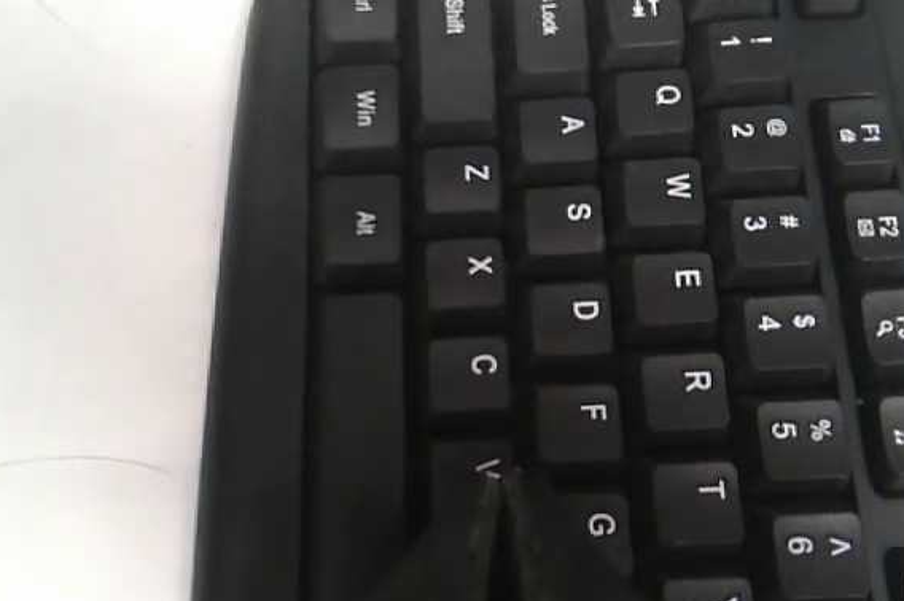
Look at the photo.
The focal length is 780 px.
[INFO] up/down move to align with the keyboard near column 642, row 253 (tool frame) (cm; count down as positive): -3.9
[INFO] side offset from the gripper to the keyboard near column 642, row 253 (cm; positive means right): 2.8
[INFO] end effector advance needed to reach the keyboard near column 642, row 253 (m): 0.044
